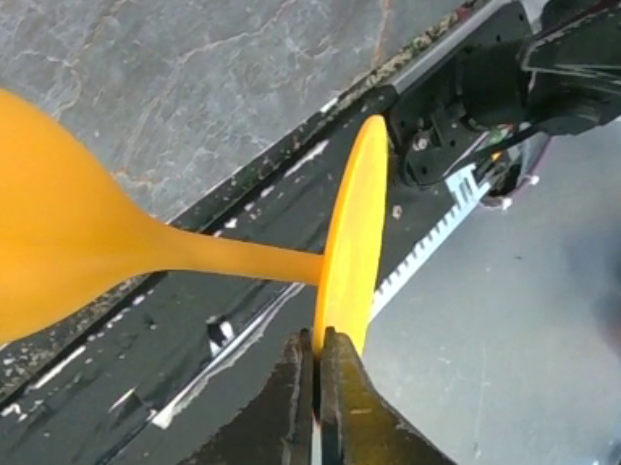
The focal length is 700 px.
What's the straight distance from point column 238, row 165 over to point column 477, row 86 (centimeters)? Tell me briefly. About 20.9 cm apart.
Say how far point column 76, row 107 is from point column 558, row 157. Give it in centimeters. Tell me briefly. I'd say 45.7 cm.
How far back from the lens is point column 238, row 165 (centimeters)? Tell me briefly. Estimated at 43.5 cm.
Work out how far point column 173, row 180 is from the camera's viewpoint. Give it in centimeters. Tell me briefly. Roughly 40.6 cm from the viewpoint.
